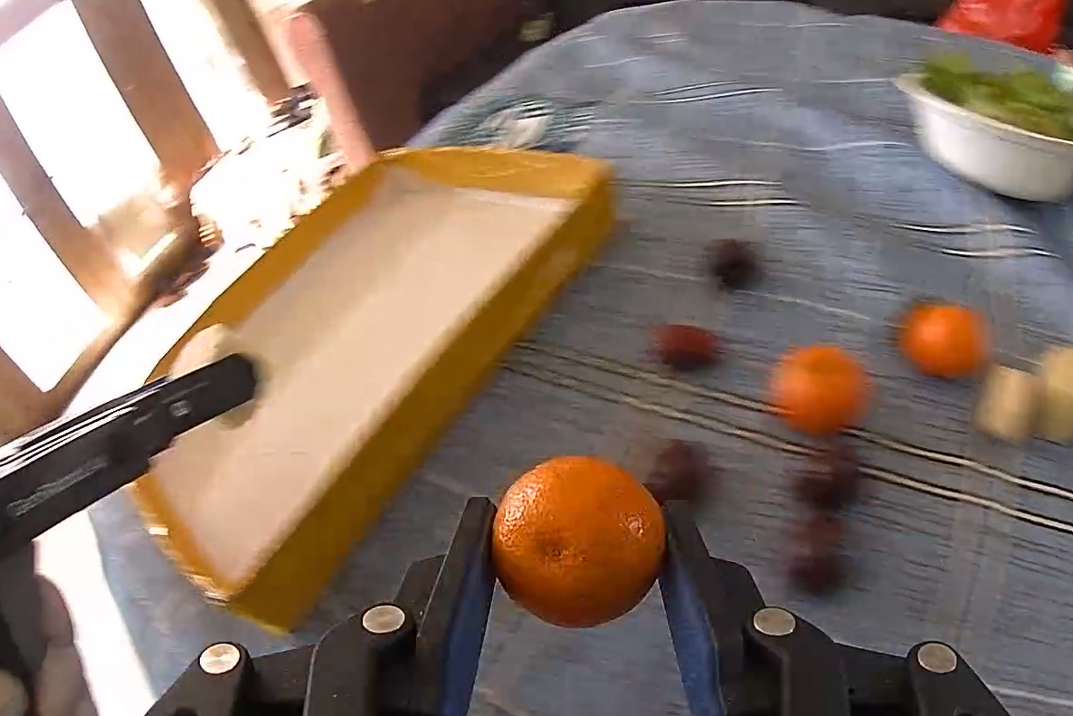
The camera is separated from the orange at (577,535) by 9.6 centimetres.
The camera is separated from the yellow-rimmed tray at (376,319) by 34.1 centimetres.
Going straight from the yellow-rimmed tray at (376,319) to the orange at (577,535) covers 28.2 centimetres.
In reality, the orange at (577,535) is 3.4 centimetres wide.
